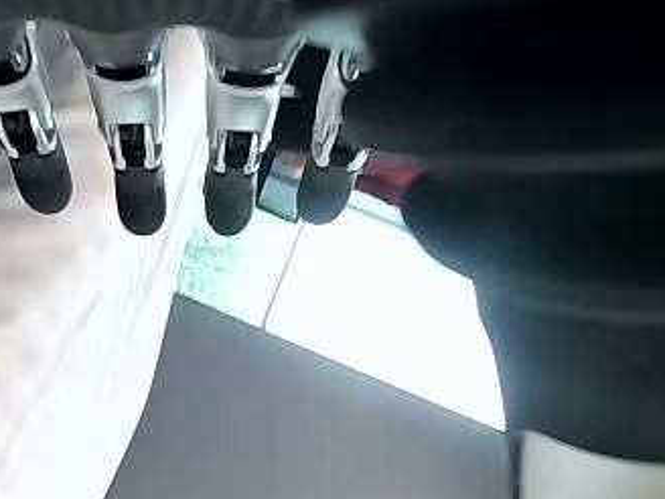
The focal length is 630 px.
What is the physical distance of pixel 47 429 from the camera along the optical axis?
52.3cm

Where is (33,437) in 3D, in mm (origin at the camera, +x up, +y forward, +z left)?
(-160, 501, 259)

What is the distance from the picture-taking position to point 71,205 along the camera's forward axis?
0.552m

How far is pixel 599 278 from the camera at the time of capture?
3.09 inches

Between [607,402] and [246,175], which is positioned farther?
[246,175]

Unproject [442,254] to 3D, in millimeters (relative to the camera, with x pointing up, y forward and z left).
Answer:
(-1, 91, -15)

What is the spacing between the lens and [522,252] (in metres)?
0.083

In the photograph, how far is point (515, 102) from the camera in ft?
0.235

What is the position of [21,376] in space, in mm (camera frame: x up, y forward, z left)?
(-101, 479, 254)

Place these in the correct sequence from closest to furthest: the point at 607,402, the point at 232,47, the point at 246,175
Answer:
the point at 607,402
the point at 232,47
the point at 246,175

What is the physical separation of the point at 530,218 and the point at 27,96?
10.2cm

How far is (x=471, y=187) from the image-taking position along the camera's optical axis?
0.277 ft

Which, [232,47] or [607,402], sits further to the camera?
[232,47]

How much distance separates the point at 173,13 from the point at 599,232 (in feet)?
0.192

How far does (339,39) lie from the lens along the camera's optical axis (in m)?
0.078

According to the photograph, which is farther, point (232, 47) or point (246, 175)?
point (246, 175)

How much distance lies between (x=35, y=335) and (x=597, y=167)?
50.8 cm

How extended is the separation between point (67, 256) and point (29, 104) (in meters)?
0.445

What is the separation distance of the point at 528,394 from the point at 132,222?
0.129m

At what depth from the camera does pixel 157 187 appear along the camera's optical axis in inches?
7.04

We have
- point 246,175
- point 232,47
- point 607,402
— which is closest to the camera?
point 607,402

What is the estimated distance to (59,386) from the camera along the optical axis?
1.773ft
